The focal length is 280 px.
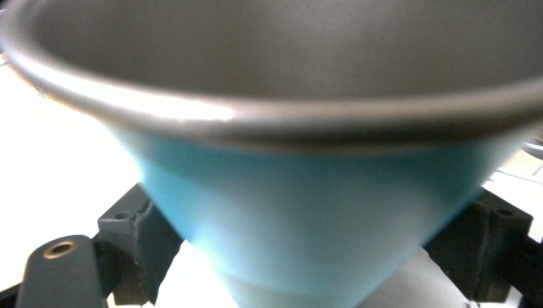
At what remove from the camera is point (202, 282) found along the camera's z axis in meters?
0.159

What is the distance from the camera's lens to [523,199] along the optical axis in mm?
191
